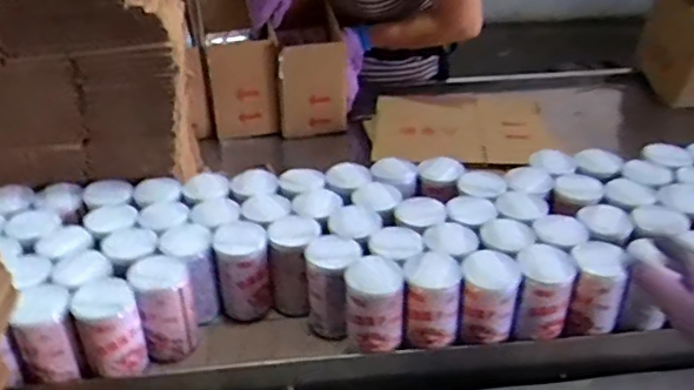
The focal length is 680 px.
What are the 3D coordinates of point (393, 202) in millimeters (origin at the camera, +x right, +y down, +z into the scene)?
(58, 10, 854)

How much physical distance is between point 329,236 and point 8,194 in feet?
1.431

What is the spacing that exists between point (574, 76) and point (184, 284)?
2.870ft

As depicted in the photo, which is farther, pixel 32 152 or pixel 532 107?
pixel 532 107

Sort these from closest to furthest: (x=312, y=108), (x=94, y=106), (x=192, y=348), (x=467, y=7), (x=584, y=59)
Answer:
(x=192, y=348) < (x=94, y=106) < (x=467, y=7) < (x=312, y=108) < (x=584, y=59)

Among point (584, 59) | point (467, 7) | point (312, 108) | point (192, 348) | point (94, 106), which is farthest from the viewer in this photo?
point (584, 59)

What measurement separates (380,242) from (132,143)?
372 mm

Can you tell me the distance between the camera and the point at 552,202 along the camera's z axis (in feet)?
2.698

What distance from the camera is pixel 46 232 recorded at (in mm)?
840

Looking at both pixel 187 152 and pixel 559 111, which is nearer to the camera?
pixel 187 152

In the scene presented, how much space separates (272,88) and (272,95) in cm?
1.3

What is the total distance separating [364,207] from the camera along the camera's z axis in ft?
2.827

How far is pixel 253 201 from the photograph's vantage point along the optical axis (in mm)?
880

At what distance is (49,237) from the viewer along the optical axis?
82.9 cm

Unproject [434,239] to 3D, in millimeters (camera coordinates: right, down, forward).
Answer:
(100, 51, 781)

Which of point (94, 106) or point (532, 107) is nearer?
point (94, 106)

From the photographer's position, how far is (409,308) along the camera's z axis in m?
0.737

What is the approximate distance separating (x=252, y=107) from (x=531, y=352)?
2.228 feet

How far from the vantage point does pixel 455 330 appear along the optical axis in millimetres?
750

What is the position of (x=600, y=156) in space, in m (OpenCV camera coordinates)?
(0.321, -0.048, 0.865)

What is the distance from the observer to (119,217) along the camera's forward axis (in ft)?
2.806

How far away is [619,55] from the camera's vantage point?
259.0cm

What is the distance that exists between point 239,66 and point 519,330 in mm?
674
